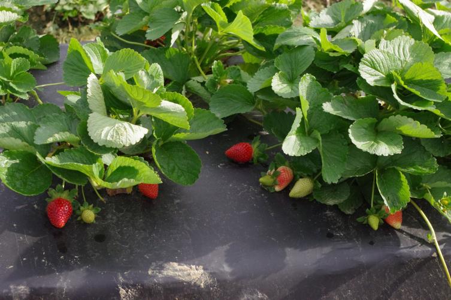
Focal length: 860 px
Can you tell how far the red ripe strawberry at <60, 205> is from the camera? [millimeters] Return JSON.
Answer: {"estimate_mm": 1012}
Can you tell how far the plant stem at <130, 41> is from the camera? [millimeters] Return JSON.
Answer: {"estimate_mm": 1324}
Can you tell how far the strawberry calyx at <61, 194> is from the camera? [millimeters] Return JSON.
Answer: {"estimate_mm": 1029}
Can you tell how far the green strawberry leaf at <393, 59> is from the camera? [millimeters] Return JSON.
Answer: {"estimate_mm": 1065}
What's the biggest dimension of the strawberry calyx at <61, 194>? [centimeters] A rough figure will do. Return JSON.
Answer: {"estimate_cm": 4}
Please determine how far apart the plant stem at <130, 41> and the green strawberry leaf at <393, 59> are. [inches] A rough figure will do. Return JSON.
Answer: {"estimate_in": 17}
